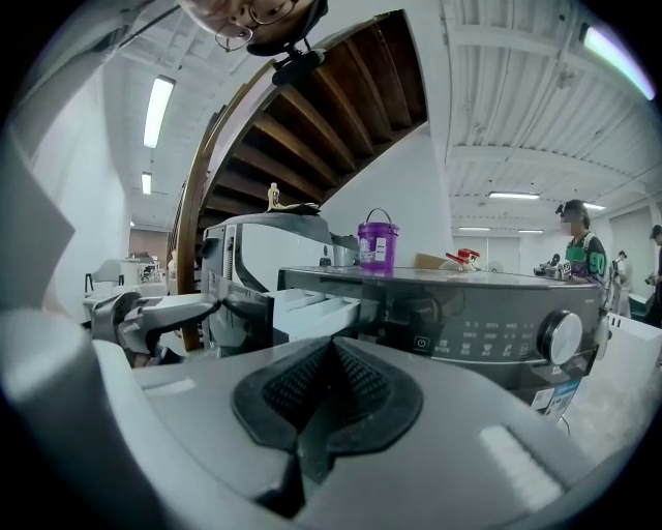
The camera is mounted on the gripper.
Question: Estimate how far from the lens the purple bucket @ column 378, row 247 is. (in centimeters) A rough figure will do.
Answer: approx. 56 cm

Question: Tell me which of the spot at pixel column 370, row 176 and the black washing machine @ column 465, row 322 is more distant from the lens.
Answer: the spot at pixel column 370, row 176

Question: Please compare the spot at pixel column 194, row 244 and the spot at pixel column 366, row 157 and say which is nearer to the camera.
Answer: the spot at pixel column 194, row 244

